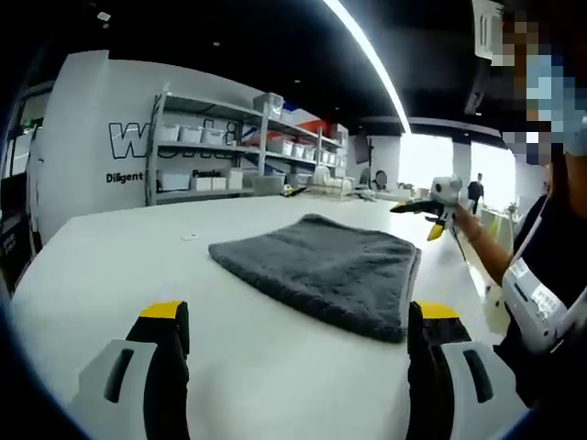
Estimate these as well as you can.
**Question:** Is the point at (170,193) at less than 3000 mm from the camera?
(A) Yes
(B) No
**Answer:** A

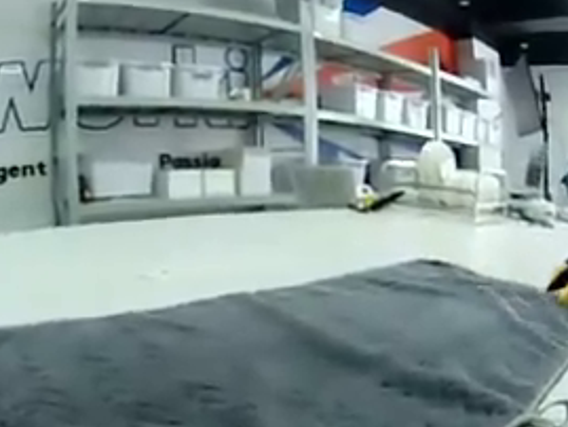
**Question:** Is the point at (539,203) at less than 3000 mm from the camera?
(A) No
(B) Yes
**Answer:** B

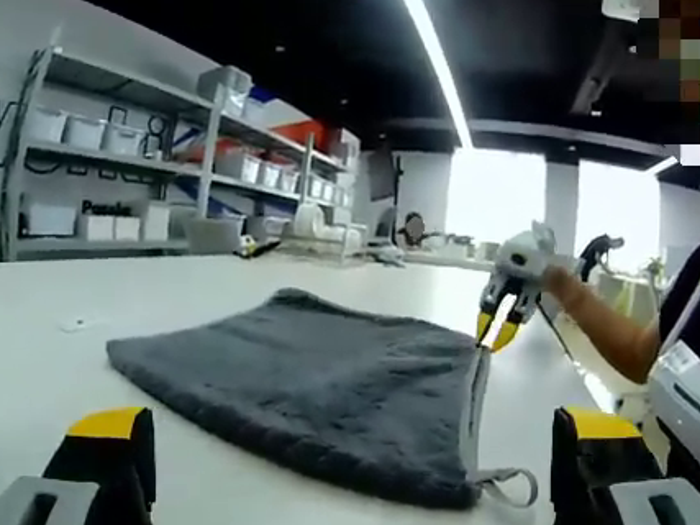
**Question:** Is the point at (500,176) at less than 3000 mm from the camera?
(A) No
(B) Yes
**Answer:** A

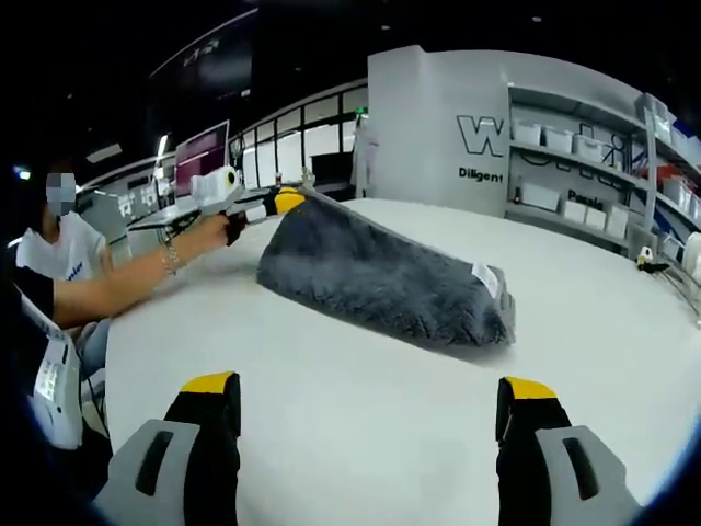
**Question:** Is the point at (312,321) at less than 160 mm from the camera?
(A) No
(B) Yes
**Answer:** A

